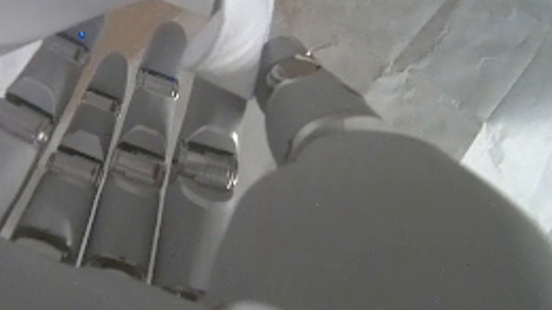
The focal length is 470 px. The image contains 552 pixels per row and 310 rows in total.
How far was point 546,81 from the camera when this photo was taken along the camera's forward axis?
728 millimetres

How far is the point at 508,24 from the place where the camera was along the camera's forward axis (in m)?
0.762

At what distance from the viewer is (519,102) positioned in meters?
0.693

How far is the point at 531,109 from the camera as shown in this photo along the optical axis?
27.48 inches

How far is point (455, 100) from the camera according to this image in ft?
2.163

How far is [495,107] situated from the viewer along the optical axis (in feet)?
2.213

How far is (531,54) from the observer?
0.746 metres

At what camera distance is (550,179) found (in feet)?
2.368

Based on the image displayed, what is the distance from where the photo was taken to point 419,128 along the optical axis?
0.627 meters
